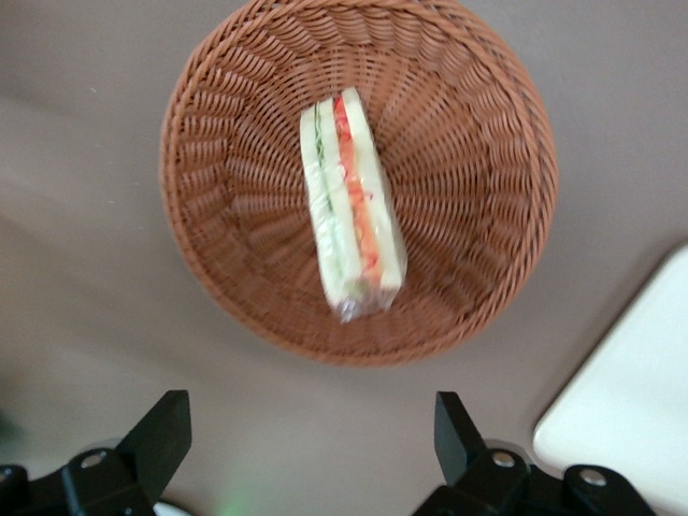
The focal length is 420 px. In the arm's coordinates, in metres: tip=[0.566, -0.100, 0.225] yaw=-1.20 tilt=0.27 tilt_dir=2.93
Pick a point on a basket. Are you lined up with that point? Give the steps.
Basket: pixel (472, 129)
Spot straight below the gripper: (350, 288)
Offset right in the picture ≈ 0.078 m
Offset up in the picture ≈ 0.084 m
Picture right, in the arm's axes = (cos(yaw), sin(yaw)) = (cos(-1.20), sin(-1.20)) = (0.362, -0.932)
Picture up, in the arm's axes = (-sin(yaw), cos(yaw)) = (0.932, 0.362)
Move = offset right × picture right + offset up × picture up = 0.078 × (0.362, -0.932) + 0.084 × (0.932, 0.362) = (0.107, -0.042) m
Target = tip + move = (0.566, -0.100) + (0.107, -0.042) = (0.673, -0.142) m
Length of the move = √(0.107² + (-0.042)²) = 0.115 m
Lined up (within 0.02 m)? 0.115 ≥ 0.02, so no
